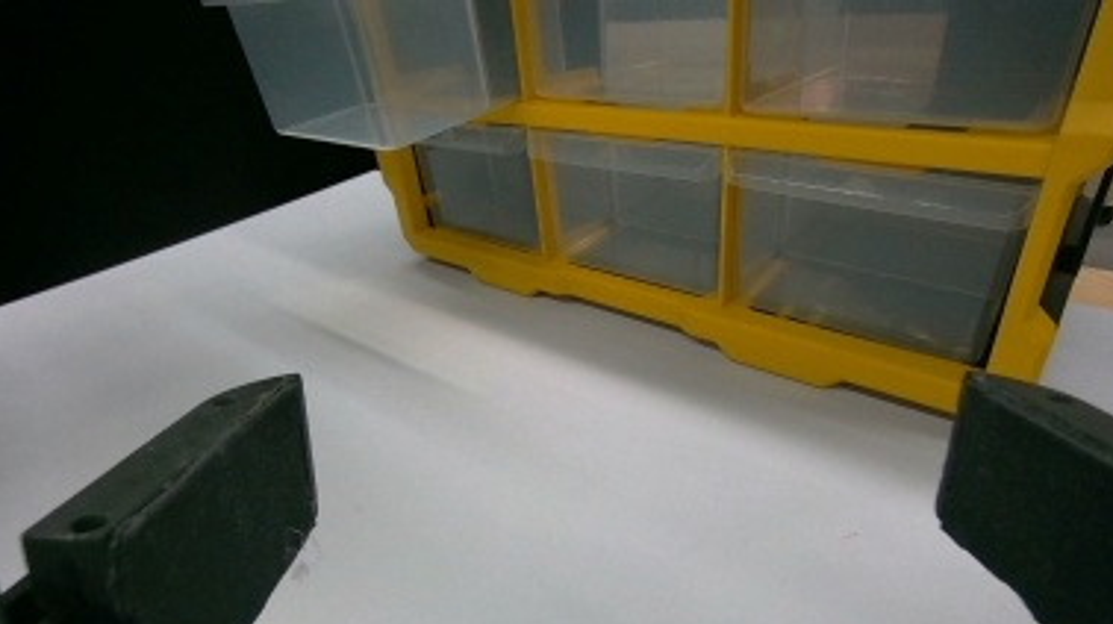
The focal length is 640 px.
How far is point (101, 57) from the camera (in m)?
1.02
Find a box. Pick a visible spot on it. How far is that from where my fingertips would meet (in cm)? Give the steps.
Where the fingertips would meet: at (617, 390), depth ≈ 11.2 cm
Box: at (878, 251), depth ≈ 27.1 cm
Forward = object depth - fingertip depth = 27.1 - 11.2 = 15.9 cm
Right of the fingertips ≈ 12.4 cm
Down from the fingertips ≈ -5.0 cm
Straight-line distance = √(forward² + right² + down²) = √(15.9² + 12.4² + (-5.0)²) = 20.8 cm
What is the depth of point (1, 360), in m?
0.42
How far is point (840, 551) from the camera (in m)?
0.22
